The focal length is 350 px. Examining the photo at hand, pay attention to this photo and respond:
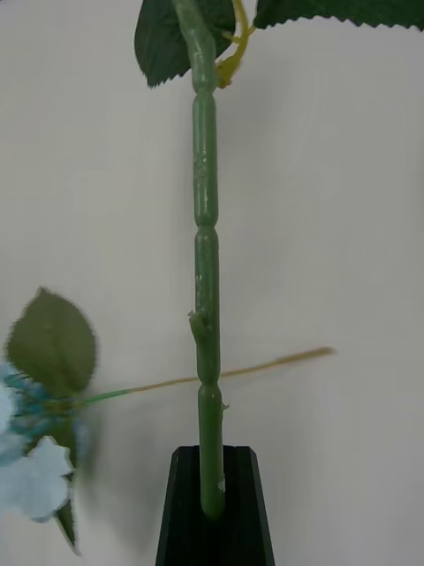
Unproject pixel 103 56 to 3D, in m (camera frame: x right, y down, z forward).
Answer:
(-0.106, -0.232, 0.350)

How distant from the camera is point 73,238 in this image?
13.91 inches

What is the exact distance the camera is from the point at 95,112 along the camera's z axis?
0.35 metres

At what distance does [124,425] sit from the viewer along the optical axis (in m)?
0.31

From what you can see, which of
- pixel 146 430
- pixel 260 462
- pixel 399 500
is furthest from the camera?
pixel 146 430

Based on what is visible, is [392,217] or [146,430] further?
[146,430]

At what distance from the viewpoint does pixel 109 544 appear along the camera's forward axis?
0.31 metres

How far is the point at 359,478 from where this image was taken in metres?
0.23

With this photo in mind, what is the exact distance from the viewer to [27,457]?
26.2 centimetres

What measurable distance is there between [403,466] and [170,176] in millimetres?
275

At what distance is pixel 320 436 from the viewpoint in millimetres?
238

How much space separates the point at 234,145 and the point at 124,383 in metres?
0.23

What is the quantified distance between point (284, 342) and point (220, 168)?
0.486 ft

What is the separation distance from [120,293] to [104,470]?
164mm

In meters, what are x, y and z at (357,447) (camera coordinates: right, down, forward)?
(0.099, 0.107, 0.227)

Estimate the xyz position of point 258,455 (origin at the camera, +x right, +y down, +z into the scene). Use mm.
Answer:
(38, 127, 256)

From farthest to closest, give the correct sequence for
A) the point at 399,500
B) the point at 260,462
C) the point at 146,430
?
1. the point at 146,430
2. the point at 260,462
3. the point at 399,500

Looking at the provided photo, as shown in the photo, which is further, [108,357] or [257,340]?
[108,357]

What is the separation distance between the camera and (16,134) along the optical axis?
40.6cm

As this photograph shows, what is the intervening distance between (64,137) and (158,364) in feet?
0.86

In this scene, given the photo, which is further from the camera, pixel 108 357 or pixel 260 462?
pixel 108 357

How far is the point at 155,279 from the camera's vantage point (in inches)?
12.06

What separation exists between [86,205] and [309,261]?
0.748 ft
